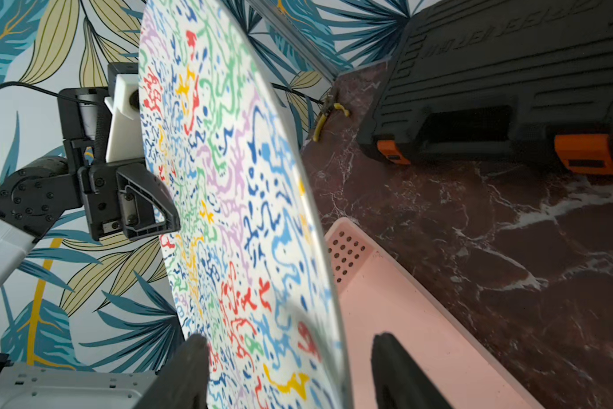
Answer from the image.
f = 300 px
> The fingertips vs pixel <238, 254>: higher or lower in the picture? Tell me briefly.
The fingertips are lower in the picture.
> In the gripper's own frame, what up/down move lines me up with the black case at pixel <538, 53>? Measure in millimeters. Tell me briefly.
The gripper should go 54 millimeters up.
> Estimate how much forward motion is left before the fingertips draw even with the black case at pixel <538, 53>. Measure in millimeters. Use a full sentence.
Moving straight along its axis, the tool tip reaches the level of the black case at pixel <538, 53> after 290 millimeters.
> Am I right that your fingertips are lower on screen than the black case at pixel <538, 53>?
Yes.
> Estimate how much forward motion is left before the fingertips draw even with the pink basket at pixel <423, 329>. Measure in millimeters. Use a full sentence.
Moving straight along its axis, the tool tip reaches the level of the pink basket at pixel <423, 329> after 181 millimeters.
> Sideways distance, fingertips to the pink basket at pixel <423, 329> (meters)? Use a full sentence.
Lining my fingers up with the pink basket at pixel <423, 329> takes a sideways move of 0.157 meters right.
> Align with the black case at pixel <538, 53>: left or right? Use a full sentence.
The side of the gripper that the black case at pixel <538, 53> is on is the right.
